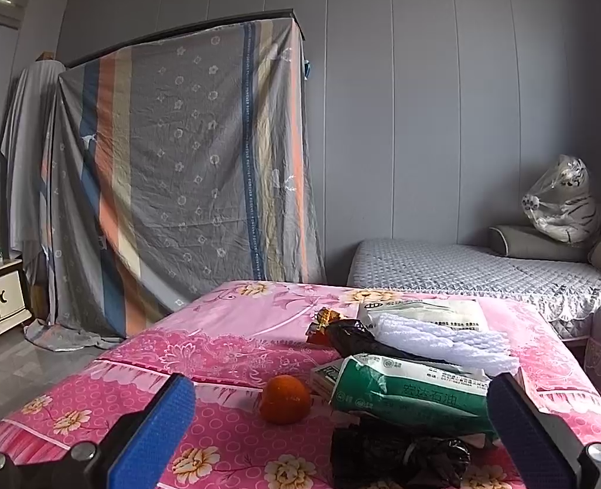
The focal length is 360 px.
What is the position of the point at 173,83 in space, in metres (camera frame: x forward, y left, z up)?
(1.595, 0.646, 0.802)

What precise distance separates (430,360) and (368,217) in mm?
1813

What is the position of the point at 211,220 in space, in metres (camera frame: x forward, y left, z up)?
(1.671, 0.424, 0.115)

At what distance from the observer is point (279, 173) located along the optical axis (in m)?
1.589

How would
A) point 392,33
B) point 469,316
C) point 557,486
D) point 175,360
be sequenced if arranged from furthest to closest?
1. point 392,33
2. point 175,360
3. point 469,316
4. point 557,486

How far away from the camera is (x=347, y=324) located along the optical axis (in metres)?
0.344

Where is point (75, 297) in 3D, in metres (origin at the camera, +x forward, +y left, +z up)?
(1.872, 1.382, -0.288)

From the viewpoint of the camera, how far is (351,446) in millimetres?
280

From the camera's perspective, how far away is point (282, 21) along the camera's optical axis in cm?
146.8

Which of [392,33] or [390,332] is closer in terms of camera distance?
[390,332]

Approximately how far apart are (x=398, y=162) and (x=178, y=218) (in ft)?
4.089

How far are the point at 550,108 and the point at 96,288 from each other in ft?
9.677

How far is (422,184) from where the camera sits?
2005 millimetres

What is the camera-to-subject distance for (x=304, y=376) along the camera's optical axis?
44.3 cm

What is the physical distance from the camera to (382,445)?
0.256 m

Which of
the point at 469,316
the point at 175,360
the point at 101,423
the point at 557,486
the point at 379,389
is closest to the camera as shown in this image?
the point at 557,486

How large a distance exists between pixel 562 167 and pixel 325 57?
150.1cm

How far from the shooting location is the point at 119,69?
5.333 ft

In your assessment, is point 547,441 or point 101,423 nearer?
point 547,441

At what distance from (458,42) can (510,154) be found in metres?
0.771

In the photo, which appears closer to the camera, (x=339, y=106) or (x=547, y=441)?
(x=547, y=441)

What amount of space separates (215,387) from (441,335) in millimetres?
279

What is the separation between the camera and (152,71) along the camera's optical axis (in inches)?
62.97
